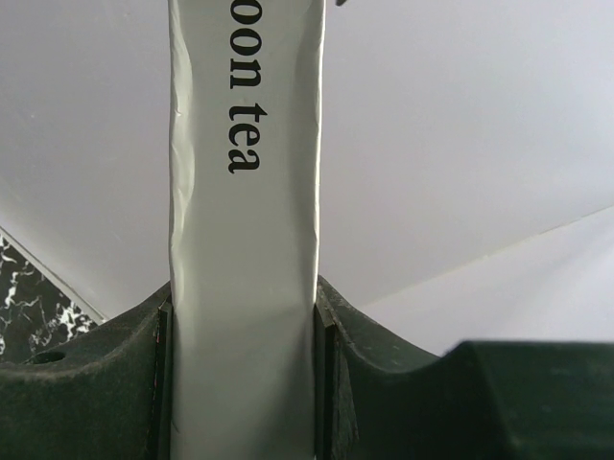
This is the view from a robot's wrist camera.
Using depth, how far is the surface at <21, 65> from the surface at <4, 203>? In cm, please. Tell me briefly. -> Estimated: 18.5 cm.
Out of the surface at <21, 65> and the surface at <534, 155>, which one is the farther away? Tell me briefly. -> The more distant is the surface at <534, 155>.
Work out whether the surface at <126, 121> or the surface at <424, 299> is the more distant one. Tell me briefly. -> The surface at <424, 299> is further.
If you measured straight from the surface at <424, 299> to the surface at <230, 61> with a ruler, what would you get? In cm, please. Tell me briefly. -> My estimate is 69.6 cm.
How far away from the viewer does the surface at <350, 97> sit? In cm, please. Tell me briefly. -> The camera is 54.8 cm from the surface at <350, 97>.
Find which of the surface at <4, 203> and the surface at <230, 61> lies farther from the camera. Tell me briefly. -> The surface at <4, 203> sits farther back.
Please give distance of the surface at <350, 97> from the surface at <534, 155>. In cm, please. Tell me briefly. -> It's about 32.3 cm.
